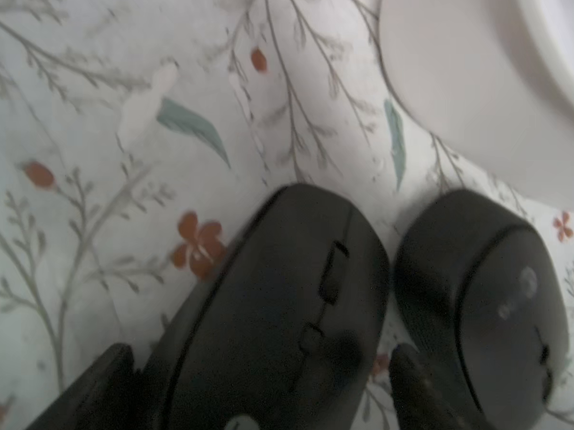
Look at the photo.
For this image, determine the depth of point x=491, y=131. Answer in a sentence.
The z-distance from the camera to point x=491, y=131 is 0.115 metres.
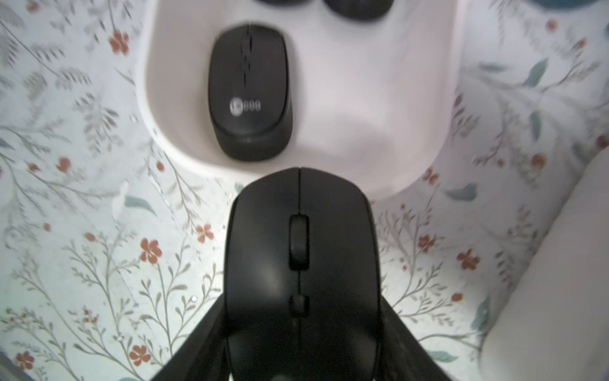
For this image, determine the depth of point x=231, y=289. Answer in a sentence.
The z-distance from the camera to point x=231, y=289 is 0.075 metres.
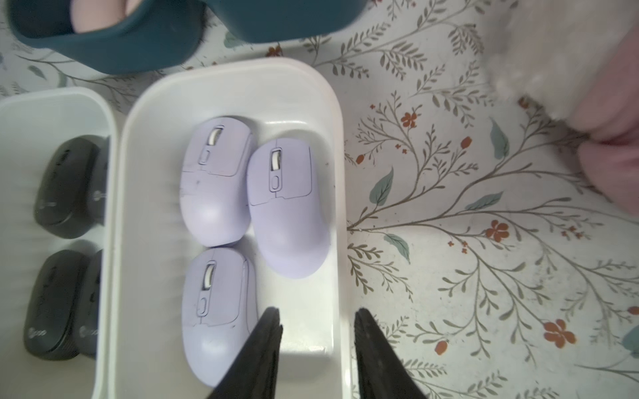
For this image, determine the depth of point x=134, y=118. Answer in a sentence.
The z-distance from the camera to point x=134, y=118 is 0.169 metres.
